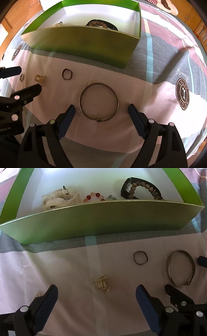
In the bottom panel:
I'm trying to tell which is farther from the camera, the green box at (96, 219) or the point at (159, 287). the point at (159, 287)
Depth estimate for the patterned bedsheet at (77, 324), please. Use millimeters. roughly 131 millimeters
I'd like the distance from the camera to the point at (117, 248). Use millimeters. roughly 163 millimeters
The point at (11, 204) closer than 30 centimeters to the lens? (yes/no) yes
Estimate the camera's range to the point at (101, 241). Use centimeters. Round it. roughly 17 centimeters
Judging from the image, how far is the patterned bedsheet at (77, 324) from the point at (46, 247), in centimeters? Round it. roughly 12 centimeters
